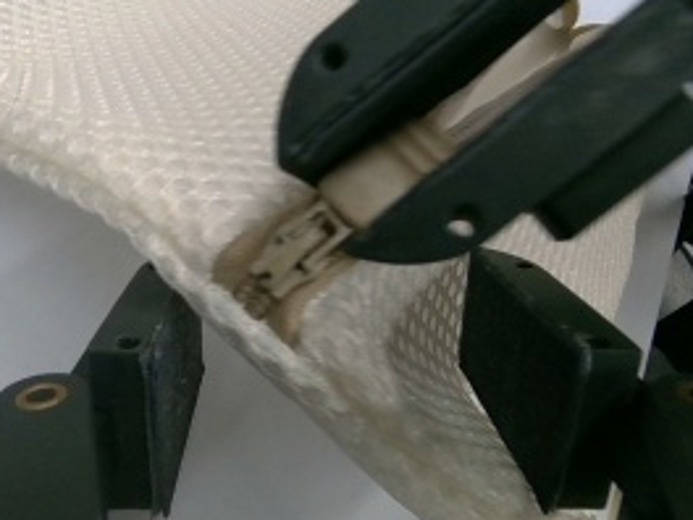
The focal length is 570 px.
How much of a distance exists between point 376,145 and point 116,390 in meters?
0.043

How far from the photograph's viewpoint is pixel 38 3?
12.0 centimetres

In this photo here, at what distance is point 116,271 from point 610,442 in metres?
0.094

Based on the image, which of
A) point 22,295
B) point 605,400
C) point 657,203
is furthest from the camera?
point 657,203

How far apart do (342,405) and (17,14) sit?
106 millimetres

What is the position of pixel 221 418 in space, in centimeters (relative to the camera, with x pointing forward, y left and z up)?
(11.5, 2.6, -3.3)

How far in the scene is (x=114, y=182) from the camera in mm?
77

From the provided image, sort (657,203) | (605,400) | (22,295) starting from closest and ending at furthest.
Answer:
(605,400), (22,295), (657,203)

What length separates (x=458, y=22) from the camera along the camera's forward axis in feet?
0.210

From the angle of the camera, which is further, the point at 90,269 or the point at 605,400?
the point at 90,269

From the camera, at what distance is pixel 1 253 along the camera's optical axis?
4.15 inches

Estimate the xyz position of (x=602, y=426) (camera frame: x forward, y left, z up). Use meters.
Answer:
(0.069, -0.029, -0.019)

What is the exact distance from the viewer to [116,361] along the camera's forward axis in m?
0.064

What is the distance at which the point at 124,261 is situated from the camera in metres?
0.117

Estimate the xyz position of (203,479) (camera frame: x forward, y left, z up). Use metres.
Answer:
(0.108, 0.028, -0.043)

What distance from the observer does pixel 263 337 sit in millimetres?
71

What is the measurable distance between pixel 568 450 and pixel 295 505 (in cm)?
6.6

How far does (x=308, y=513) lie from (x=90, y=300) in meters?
0.063

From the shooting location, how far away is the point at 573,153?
2.47 inches

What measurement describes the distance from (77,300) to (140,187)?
0.151 feet

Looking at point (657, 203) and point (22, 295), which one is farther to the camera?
point (657, 203)

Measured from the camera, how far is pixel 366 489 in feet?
0.416
